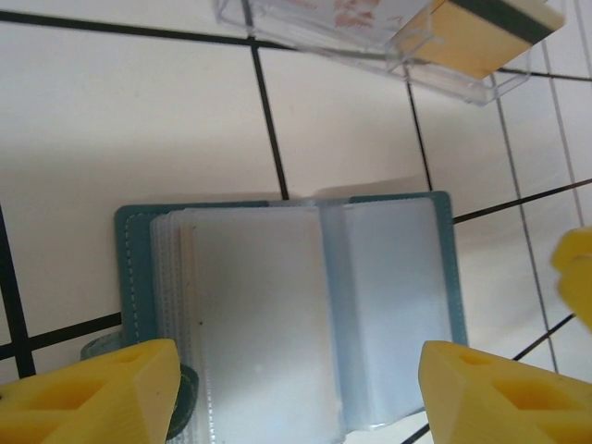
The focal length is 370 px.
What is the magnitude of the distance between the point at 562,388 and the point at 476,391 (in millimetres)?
16

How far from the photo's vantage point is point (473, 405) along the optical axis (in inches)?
2.64

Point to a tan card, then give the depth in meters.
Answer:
(472, 31), 0.202 meters

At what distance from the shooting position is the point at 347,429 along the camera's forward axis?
158 mm

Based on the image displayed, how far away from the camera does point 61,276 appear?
0.11 metres

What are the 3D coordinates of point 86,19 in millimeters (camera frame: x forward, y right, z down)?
(124, -71, -70)

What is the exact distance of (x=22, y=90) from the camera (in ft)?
0.37

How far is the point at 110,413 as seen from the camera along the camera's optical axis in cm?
6.2

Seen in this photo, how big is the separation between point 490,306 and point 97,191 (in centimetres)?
23.0

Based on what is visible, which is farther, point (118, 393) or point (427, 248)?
point (427, 248)

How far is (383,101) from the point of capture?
0.20m

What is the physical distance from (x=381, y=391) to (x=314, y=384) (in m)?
0.04

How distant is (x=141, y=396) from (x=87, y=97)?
9.9 cm

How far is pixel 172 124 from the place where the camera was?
13.6 centimetres

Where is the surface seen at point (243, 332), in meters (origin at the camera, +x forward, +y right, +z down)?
(0.129, -0.018, 0.038)

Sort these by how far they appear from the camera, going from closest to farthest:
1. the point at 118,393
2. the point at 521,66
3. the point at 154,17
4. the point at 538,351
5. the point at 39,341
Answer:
the point at 118,393, the point at 39,341, the point at 154,17, the point at 538,351, the point at 521,66

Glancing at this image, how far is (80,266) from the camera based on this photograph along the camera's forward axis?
115mm

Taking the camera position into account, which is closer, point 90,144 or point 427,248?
point 90,144
